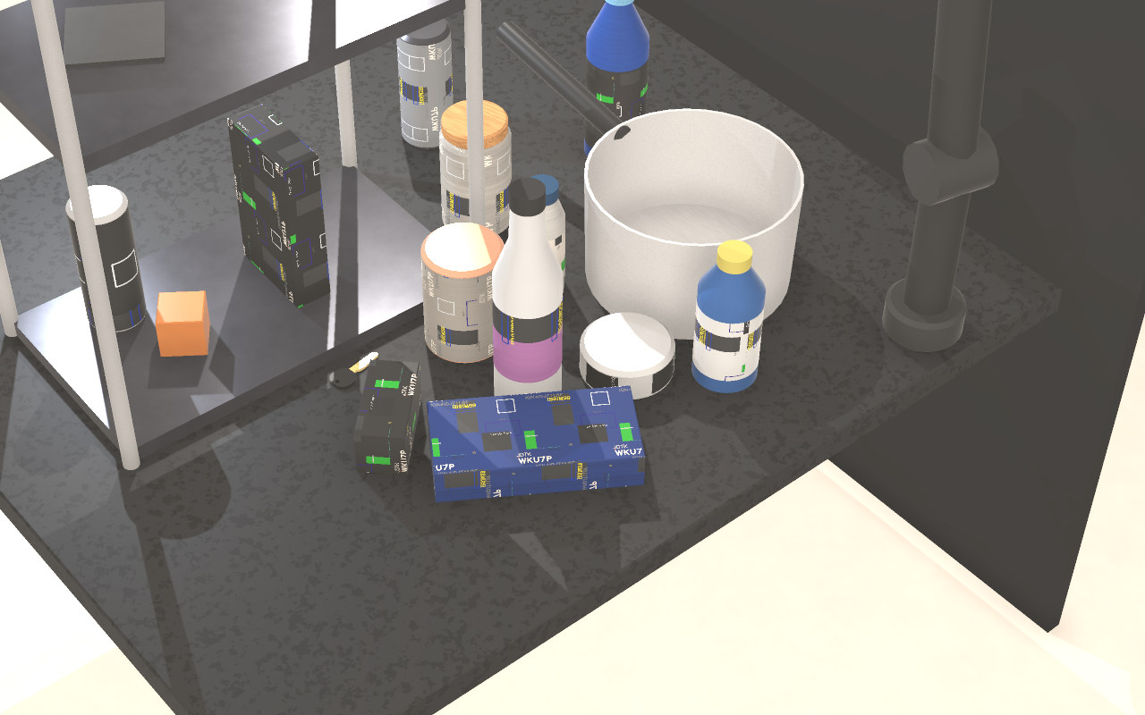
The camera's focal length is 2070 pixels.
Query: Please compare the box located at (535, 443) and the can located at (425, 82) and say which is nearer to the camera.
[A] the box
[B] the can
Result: [A]
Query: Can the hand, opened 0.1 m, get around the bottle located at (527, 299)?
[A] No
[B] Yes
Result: [B]
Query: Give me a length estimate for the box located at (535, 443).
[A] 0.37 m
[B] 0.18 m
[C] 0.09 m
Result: [B]
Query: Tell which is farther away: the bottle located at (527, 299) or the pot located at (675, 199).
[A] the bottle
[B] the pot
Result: [B]
